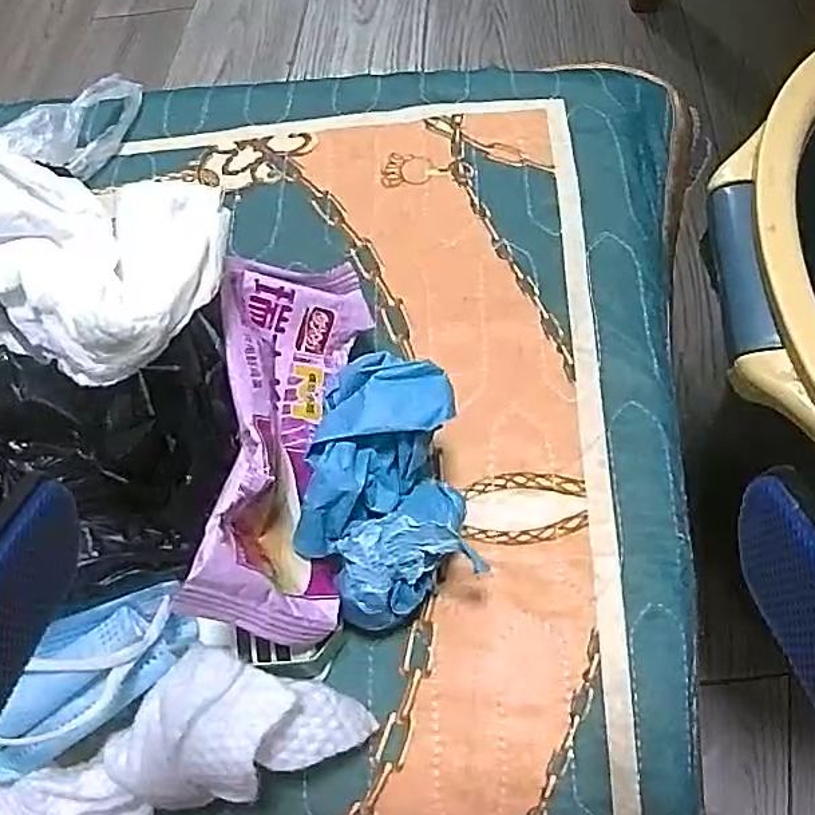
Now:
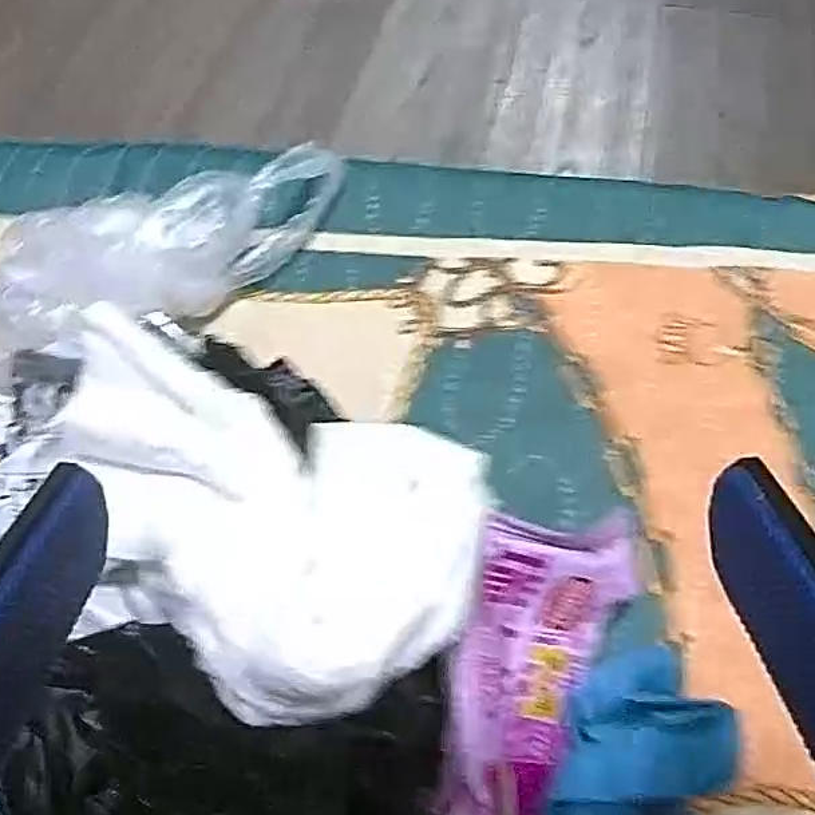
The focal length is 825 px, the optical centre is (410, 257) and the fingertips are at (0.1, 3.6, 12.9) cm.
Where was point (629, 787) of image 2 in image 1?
[364, 423]
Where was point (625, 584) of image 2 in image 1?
[361, 317]
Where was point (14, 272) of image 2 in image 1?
out of view
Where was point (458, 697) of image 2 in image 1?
[230, 367]
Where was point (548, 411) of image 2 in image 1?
[303, 231]
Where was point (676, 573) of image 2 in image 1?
[407, 326]
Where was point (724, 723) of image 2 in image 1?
[436, 374]
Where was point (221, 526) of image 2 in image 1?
[57, 258]
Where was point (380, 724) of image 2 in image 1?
[169, 363]
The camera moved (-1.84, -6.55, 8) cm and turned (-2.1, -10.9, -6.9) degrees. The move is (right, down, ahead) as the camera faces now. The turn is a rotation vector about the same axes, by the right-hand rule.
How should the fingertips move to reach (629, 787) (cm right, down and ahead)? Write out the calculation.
Same point in image 1: (364, 423)
Lens distortion: too large to triangulate
Depth ~ 13.1 cm
Right of the camera ~ 4.2 cm
Down from the camera ~ 10.2 cm
From the fingertips = (right, down, depth) - fingertips = (4.2, 10.2, 13.1) - (0.1, 3.6, 12.9) = (4.1, 6.6, 0.2) cm
Between the fingers? no
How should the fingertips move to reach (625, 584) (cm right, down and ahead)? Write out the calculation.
Same point in image 1: (361, 317)
Lens distortion: too large to triangulate
Depth ~ 17.6 cm
Right of the camera ~ 5.0 cm
Down from the camera ~ 7.6 cm
From the fingertips = (right, down, depth) - fingertips = (5.0, 7.6, 17.6) - (0.1, 3.6, 12.9) = (4.9, 4.0, 4.7) cm
Between the fingers? no
